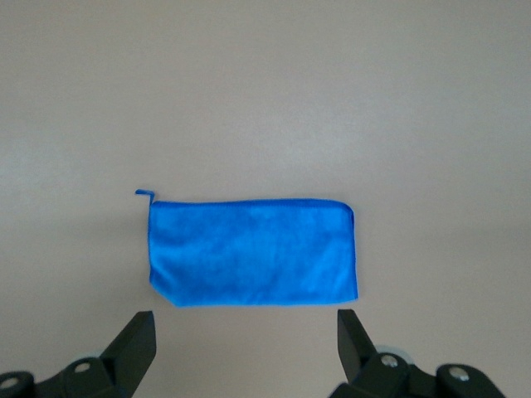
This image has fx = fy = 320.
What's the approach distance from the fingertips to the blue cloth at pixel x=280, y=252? 277 millimeters from the fingertips.
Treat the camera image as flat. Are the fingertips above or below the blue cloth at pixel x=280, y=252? The fingertips appear below the blue cloth at pixel x=280, y=252 in the camera image.
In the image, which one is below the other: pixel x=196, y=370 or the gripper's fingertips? Pixel x=196, y=370 appears below the gripper's fingertips in the image.
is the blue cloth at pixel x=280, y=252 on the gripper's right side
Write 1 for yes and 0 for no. 1
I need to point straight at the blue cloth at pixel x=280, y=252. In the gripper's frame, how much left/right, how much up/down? The gripper should go 32 millimeters to the right and 45 millimeters down.
